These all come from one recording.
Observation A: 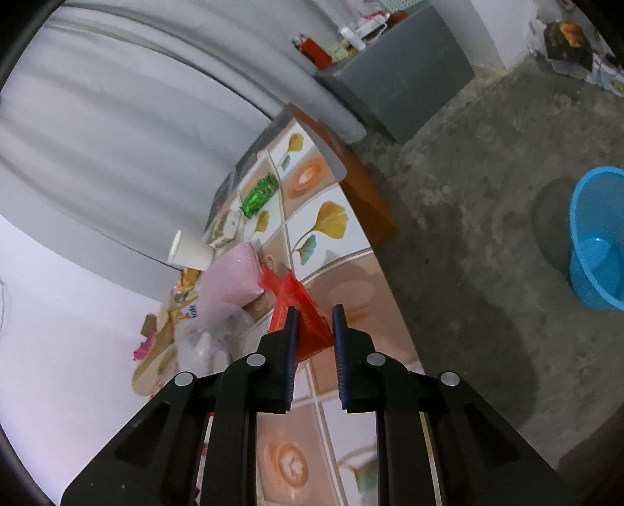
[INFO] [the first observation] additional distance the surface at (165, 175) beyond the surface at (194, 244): 0.543 m
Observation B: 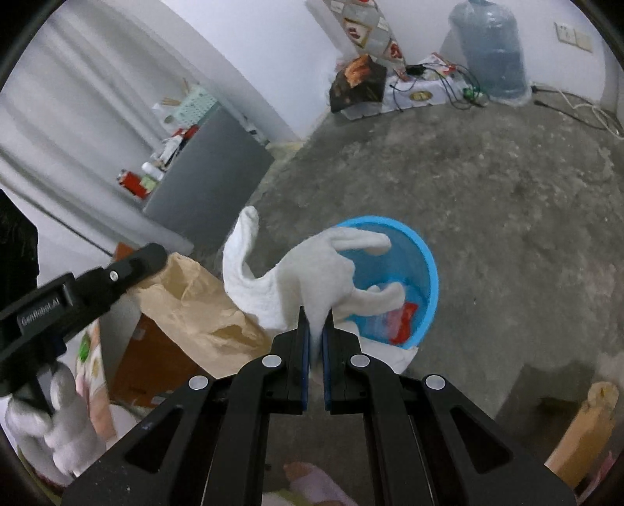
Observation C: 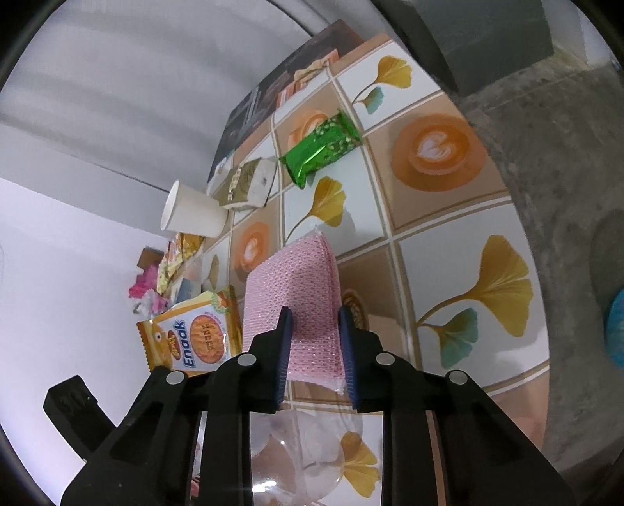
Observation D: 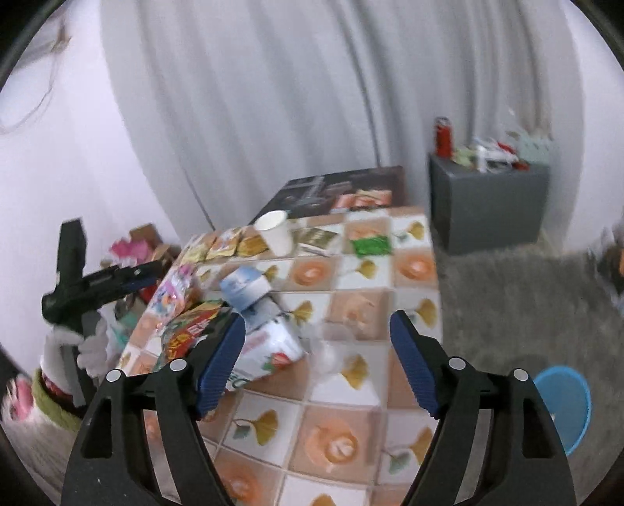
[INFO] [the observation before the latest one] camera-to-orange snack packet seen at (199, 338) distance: 0.185 m
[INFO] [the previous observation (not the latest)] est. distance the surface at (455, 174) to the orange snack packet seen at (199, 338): 0.229 m
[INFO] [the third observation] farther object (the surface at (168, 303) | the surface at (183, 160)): The surface at (183, 160)
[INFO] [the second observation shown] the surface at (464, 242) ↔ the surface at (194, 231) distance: 0.966 m
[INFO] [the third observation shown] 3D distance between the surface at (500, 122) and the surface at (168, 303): 0.980 m
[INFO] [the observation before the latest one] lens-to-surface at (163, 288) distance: 0.469 m
